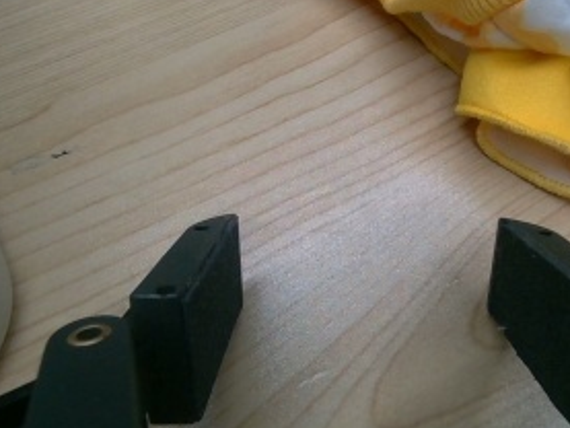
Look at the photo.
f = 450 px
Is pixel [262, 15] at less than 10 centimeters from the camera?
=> No
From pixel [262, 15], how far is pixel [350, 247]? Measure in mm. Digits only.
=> 98
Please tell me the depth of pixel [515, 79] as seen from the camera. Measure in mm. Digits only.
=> 112
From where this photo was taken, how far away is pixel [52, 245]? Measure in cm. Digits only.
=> 11.9
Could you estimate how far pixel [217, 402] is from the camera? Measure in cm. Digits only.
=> 9.6
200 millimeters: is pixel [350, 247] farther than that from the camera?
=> No
